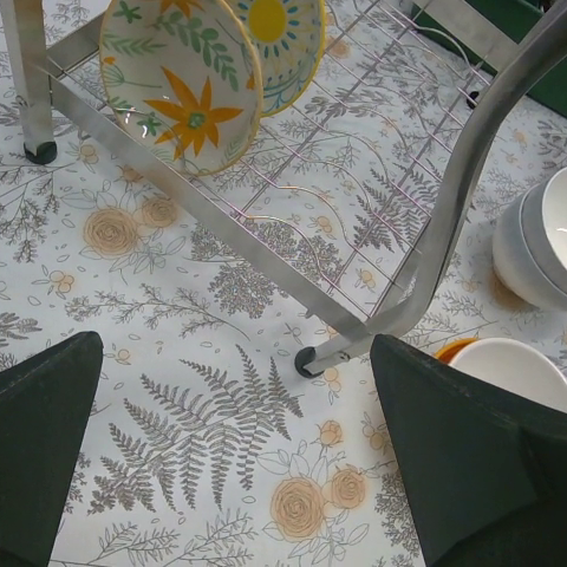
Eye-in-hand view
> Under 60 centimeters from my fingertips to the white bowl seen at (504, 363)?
Yes
